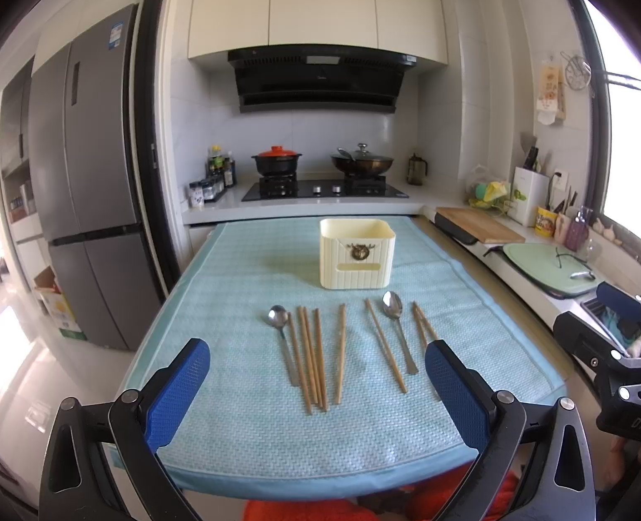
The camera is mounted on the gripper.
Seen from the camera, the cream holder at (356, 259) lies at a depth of 537mm.
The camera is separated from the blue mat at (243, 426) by 279mm.
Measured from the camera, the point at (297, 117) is 1322mm away.
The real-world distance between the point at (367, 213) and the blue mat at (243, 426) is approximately 899mm.
